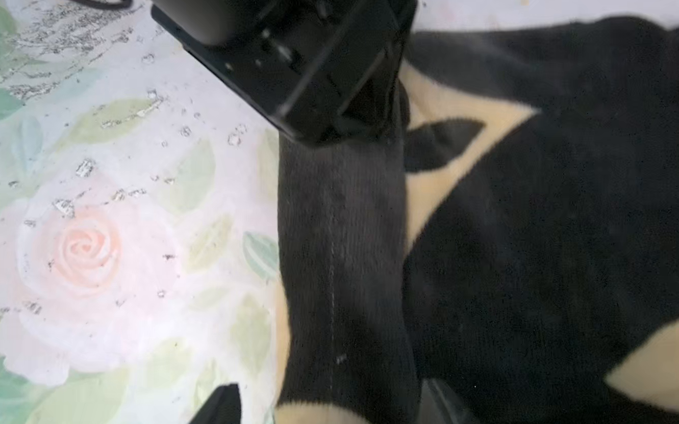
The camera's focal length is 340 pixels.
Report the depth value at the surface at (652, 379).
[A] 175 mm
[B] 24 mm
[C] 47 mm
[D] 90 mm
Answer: [A]
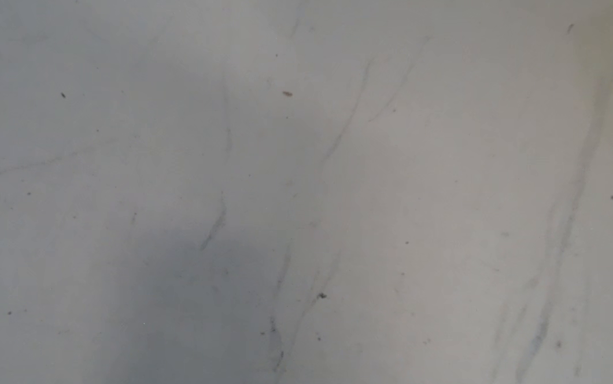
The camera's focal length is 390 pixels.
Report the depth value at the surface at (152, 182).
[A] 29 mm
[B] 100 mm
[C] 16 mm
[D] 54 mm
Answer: [B]
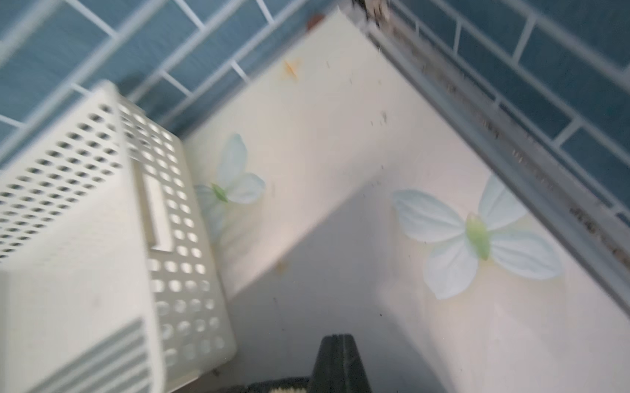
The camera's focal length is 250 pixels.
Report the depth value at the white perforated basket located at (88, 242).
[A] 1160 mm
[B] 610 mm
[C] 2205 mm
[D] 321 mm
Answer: [D]
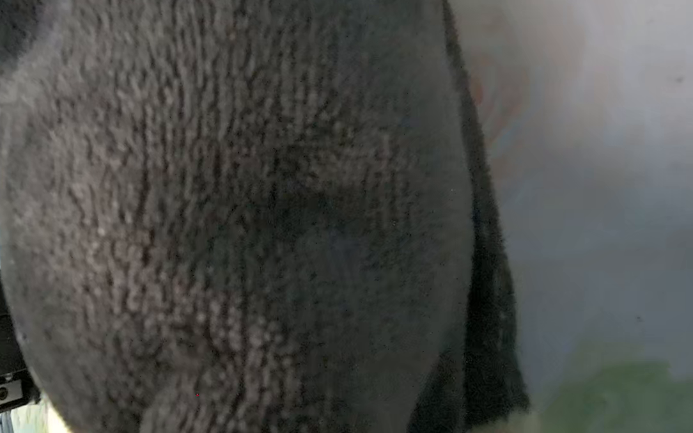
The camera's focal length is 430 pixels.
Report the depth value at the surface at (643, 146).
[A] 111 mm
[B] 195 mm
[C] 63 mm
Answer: [A]
